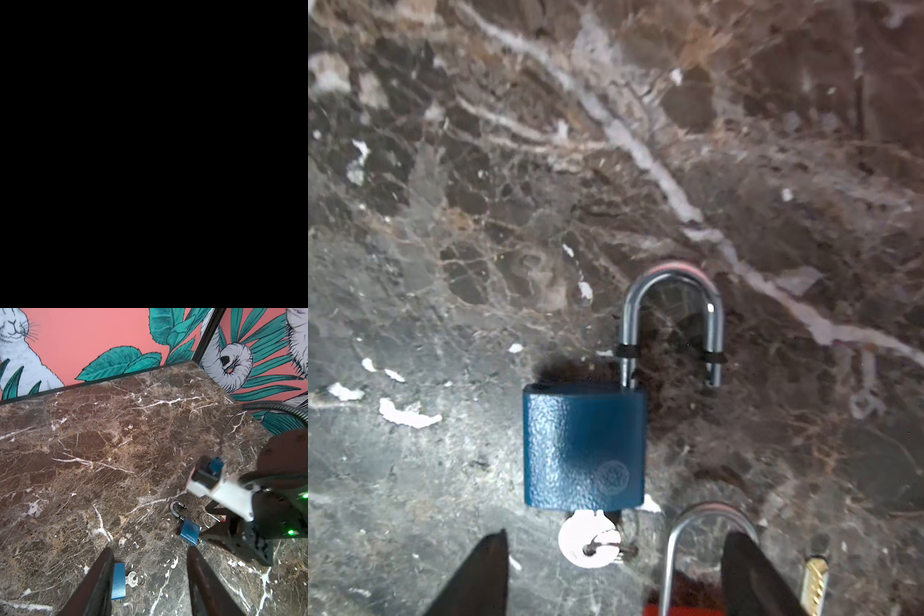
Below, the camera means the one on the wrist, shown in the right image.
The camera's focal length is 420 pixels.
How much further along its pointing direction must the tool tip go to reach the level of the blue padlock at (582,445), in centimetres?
~3.2 cm.
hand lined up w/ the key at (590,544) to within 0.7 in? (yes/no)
No.
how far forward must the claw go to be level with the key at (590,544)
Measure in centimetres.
~2.7 cm.
